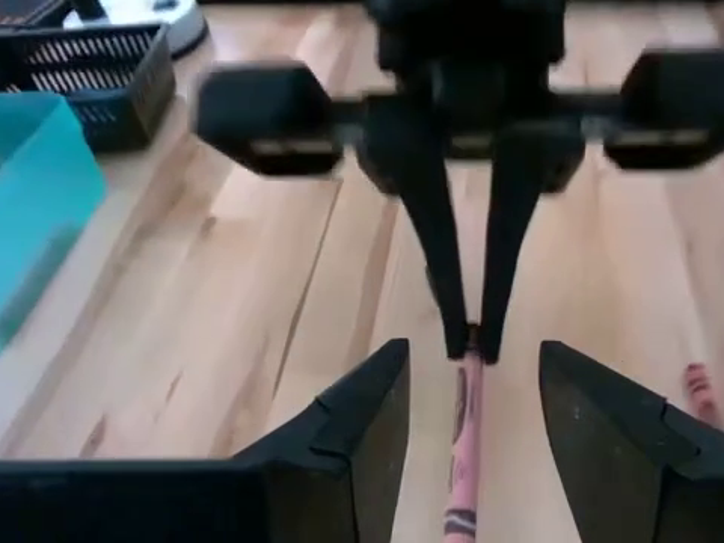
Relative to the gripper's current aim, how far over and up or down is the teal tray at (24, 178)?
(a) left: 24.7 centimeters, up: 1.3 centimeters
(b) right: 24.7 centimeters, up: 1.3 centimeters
(a) left: 24.7 centimeters, up: 1.3 centimeters
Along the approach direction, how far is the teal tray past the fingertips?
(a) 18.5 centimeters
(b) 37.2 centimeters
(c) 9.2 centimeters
(a) 18.5 centimeters
